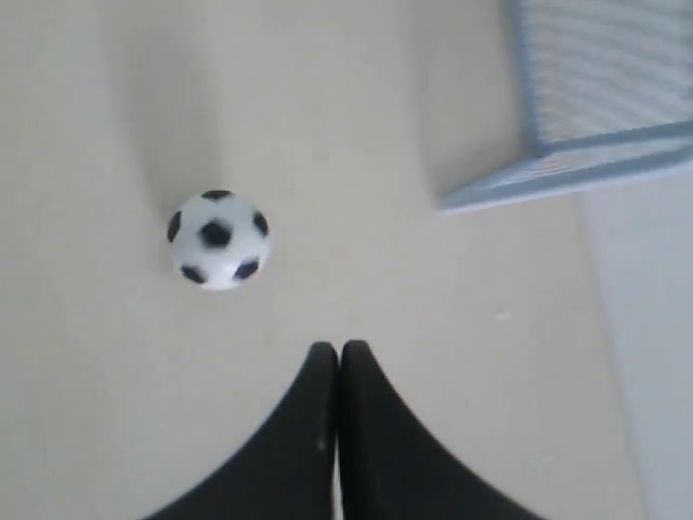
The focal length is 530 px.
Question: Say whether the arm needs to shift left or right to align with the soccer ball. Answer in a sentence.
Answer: The side of the gripper that the soccer ball is on is the left.

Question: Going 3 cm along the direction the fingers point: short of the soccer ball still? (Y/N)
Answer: Y

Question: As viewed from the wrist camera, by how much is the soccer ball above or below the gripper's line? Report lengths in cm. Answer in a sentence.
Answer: In the eye-in-hand camera, the up/down gap between the gripper's aim and the soccer ball is 0.6 cm up.

